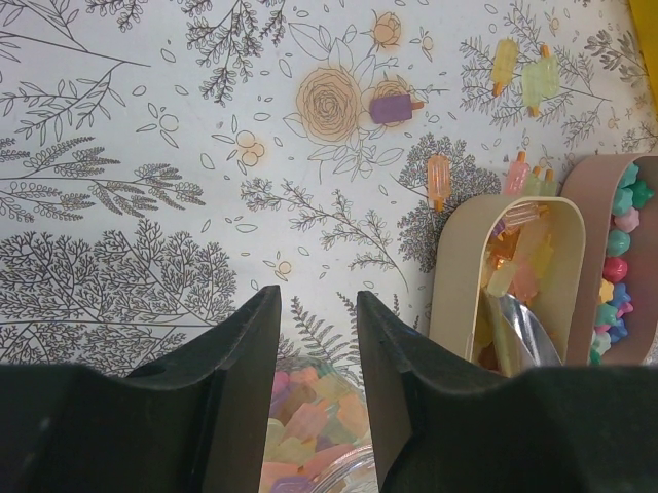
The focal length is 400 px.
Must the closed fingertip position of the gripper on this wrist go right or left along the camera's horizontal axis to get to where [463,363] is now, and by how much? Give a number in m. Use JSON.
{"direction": "right", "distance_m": 0.030}

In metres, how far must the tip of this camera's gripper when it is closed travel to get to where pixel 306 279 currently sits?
0.085

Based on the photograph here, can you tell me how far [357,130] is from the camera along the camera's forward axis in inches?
9.04

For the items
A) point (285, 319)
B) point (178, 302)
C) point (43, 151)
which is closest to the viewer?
point (43, 151)

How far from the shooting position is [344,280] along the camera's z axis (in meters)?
0.246

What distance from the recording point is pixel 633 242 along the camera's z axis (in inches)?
13.88

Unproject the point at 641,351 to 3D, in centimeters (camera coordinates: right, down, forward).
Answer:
(28.4, 9.0, 35.3)

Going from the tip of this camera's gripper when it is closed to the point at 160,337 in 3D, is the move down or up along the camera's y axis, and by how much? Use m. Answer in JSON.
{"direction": "down", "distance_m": 0.026}

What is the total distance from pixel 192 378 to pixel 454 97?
0.246 meters

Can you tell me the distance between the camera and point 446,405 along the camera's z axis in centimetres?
4.7

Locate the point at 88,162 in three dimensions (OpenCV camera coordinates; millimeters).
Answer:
(-102, -38, 175)

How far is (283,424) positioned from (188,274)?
9.0cm

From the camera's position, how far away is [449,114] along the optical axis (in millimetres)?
257

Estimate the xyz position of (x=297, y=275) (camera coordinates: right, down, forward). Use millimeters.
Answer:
(-13, 15, 231)

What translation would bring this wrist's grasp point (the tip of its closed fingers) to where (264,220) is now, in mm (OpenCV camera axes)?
(-29, -34, 66)

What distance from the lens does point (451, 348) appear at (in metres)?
0.248

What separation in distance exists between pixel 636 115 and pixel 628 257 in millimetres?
124

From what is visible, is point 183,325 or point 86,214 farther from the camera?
point 183,325

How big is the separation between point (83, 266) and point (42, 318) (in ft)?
0.095

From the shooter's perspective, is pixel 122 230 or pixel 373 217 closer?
pixel 122 230

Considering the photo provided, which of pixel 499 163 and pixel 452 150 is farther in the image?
pixel 499 163

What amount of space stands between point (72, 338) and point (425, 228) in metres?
0.208

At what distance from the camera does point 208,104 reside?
0.629 ft

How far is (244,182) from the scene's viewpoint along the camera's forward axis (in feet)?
0.678

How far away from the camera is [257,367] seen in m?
0.104

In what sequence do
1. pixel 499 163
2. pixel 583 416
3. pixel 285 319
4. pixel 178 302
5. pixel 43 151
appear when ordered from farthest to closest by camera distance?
1. pixel 499 163
2. pixel 285 319
3. pixel 178 302
4. pixel 43 151
5. pixel 583 416

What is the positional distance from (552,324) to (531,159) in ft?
0.398
